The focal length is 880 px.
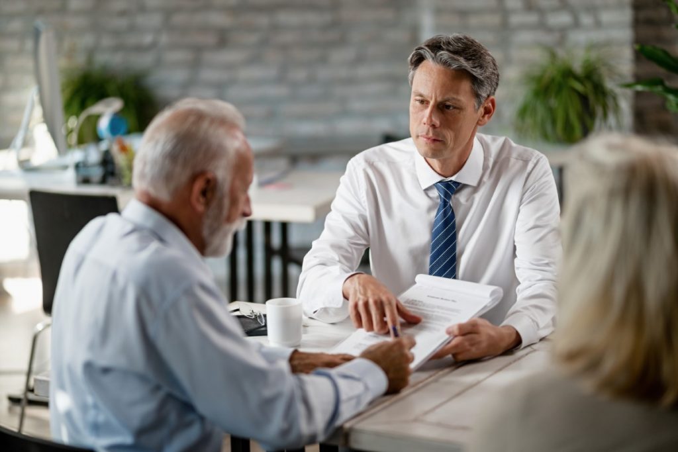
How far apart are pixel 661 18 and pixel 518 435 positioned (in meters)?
5.01

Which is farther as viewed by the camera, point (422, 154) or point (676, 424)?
point (422, 154)

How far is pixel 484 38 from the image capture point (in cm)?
557

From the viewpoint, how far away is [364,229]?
7.57 ft

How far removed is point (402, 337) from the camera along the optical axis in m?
1.65

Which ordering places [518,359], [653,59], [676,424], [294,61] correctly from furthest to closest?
1. [294,61]
2. [653,59]
3. [518,359]
4. [676,424]

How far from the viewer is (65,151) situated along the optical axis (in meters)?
4.12

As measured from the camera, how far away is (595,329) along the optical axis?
1.00 meters

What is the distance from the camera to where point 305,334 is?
6.29 feet

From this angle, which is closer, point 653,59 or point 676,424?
point 676,424

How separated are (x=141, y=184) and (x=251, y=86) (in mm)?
4570

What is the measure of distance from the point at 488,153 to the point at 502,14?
3513 mm

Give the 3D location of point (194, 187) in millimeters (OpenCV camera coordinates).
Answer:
(-227, -60, 1379)

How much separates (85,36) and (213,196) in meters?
4.93

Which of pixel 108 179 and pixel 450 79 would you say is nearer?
pixel 450 79

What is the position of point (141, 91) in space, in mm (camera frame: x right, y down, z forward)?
(-1328, -903, 5883)

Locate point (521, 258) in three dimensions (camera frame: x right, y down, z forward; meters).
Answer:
(0.44, 0.08, 2.13)

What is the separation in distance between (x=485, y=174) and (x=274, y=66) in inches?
151

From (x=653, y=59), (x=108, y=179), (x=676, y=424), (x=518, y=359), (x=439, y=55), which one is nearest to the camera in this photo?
(x=676, y=424)

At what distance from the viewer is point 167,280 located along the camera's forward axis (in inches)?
51.8

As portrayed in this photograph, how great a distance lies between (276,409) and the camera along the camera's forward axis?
133 cm

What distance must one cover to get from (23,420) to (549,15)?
12.7 feet

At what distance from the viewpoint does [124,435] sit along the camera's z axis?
52.9 inches
